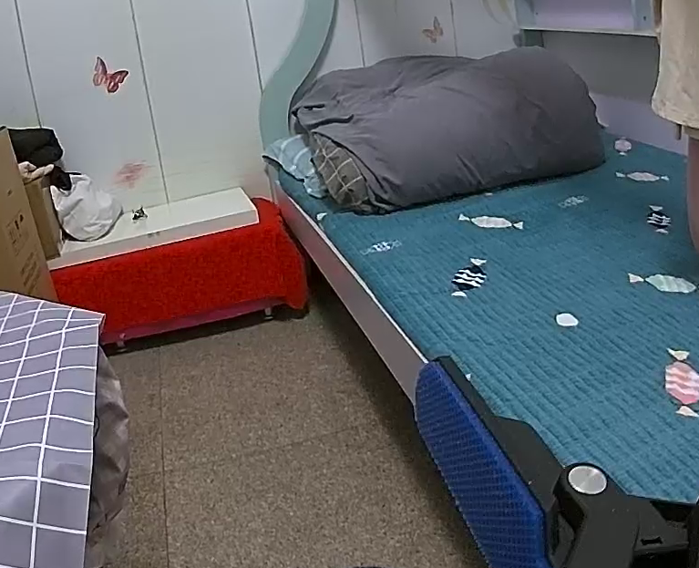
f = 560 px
Question: At what distance from the camera does the spot at (45, 260) appear, in m? A rough figure will do. Just the number.
Answer: 1.5

Question: At what distance from the camera does the spot at (332, 181) appear, in m? A rough figure will do. Just the number.
Answer: 1.5

Question: At what distance from the camera does the spot at (169, 147) appear, in m? A rough figure will do. Just the number.
Answer: 1.8

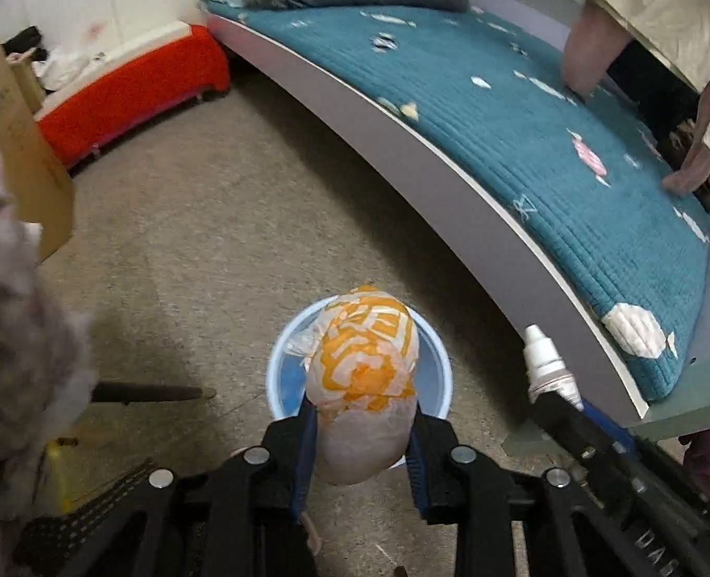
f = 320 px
Question: At what distance from the camera does the spot at (147, 422) appear, in m? A rough figure will do. Just the number.
Answer: 0.6

Question: At what distance from the camera does the spot at (110, 357) appear, in m? A rough figure will do. Just the number.
Answer: 0.6

Question: At what distance from the camera does the spot at (307, 110) appear, in m? A rough figure will do. Just the number.
Answer: 1.1

